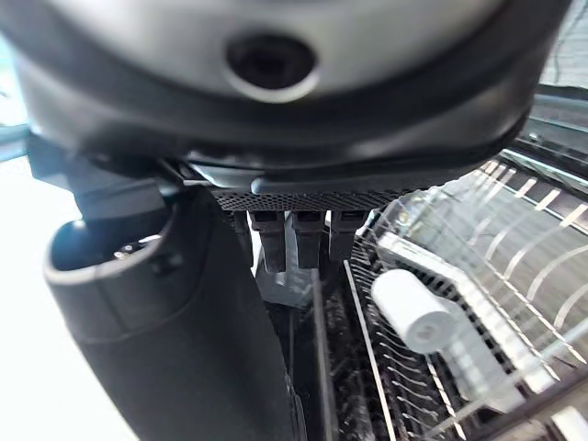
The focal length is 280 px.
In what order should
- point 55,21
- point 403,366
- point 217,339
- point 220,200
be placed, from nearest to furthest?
1. point 55,21
2. point 217,339
3. point 220,200
4. point 403,366

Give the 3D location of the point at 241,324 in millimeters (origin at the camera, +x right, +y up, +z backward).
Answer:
(-12, -23, -68)

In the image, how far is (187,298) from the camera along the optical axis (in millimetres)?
55

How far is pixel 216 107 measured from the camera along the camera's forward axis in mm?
48

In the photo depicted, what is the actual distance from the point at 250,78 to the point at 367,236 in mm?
626

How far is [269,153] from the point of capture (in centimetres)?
5.5

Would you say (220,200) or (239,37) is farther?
(220,200)

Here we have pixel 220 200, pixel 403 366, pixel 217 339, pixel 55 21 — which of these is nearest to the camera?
pixel 55 21

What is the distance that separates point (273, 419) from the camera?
0.08 m

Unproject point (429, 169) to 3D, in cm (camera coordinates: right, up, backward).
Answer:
(3.0, 1.3, -6.2)

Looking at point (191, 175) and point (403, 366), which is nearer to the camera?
point (191, 175)

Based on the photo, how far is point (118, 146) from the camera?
52 mm

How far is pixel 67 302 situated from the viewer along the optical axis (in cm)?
4.8

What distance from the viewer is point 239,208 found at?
0.308 feet

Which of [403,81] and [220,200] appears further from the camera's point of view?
[220,200]

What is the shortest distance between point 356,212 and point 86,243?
102 mm

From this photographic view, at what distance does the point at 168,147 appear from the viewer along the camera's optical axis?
0.173ft

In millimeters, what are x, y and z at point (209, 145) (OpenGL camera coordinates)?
(-16, 16, -53)

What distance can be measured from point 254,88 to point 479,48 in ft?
0.12

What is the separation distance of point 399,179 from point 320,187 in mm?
18

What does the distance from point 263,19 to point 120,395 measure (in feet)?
0.23

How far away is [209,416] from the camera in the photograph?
0.06 metres
